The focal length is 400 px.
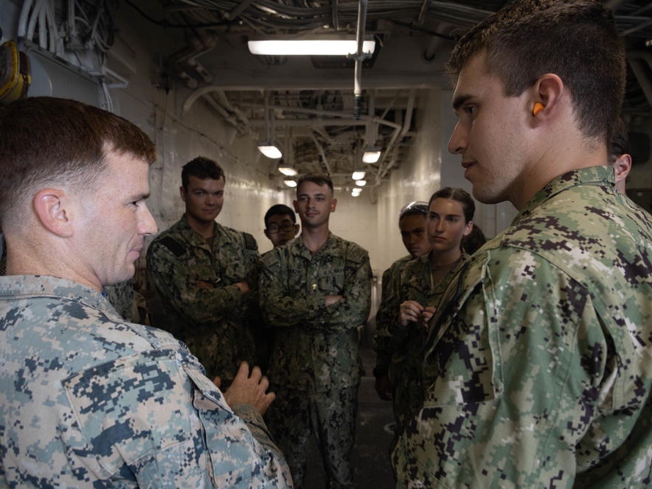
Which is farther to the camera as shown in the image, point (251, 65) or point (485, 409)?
point (251, 65)

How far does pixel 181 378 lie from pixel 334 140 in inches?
355

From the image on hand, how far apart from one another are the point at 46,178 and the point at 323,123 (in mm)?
6665

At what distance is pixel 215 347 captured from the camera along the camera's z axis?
9.02ft

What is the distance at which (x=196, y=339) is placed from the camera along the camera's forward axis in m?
2.74

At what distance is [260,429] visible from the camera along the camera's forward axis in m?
1.13

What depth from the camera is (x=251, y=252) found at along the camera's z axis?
3.13 metres

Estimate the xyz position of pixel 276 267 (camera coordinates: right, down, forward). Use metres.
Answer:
(-0.34, 0.16, 2.72)

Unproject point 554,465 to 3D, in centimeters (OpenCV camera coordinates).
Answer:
(41, 40, 72)

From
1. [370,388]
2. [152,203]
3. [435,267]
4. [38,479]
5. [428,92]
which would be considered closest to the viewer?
[38,479]

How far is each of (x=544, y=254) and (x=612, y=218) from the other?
19cm

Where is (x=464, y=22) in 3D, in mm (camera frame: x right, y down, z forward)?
(1076, -1726, 3097)

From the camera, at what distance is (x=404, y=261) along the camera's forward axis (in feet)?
9.60

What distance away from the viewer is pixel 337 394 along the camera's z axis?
2.56 meters

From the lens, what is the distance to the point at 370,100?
6.42m

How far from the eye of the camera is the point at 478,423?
0.76 meters

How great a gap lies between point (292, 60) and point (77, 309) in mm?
4593

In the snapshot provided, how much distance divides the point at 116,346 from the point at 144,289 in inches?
130

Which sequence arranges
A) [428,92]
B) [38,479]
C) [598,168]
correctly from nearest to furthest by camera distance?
[38,479], [598,168], [428,92]

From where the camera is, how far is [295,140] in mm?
10702

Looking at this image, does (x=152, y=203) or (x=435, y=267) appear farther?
(x=152, y=203)

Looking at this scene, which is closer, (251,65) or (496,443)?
(496,443)

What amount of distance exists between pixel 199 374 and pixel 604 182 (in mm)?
971
